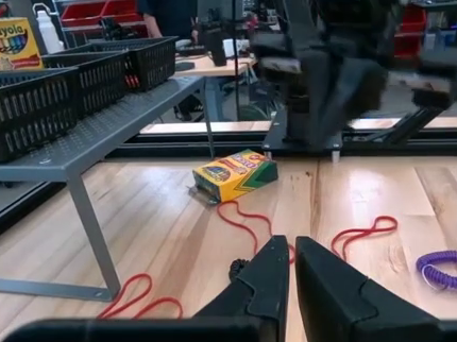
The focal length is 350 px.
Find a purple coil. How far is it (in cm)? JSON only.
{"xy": [443, 256], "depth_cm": 32.1}
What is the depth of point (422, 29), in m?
3.324
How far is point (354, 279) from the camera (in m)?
0.074
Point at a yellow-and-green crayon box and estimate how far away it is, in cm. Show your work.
Position in the image: (240, 173)
Edges: (198, 188), (274, 162)
Apparent size = sqrt((274 - 198)**2 + (188 - 162)**2) = 80 px
Real size ~ 11.1 cm
Depth = focal length * real size / apparent size = 350 * 11.1 / 80 = 48.6 cm
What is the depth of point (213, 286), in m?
0.322
